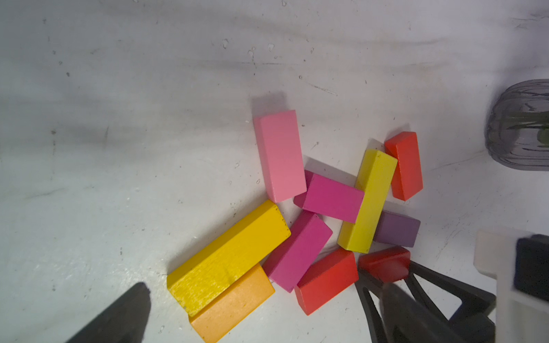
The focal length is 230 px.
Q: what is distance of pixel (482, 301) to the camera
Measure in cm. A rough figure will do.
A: 21 cm from the camera.
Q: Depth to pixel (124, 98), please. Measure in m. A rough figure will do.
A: Somewhere near 0.13 m.
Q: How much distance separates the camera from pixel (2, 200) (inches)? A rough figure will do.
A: That's 5 in.
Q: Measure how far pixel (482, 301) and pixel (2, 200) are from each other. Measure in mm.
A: approx 355 mm
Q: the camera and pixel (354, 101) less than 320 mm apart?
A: Yes
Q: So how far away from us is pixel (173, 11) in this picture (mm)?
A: Around 135 mm.
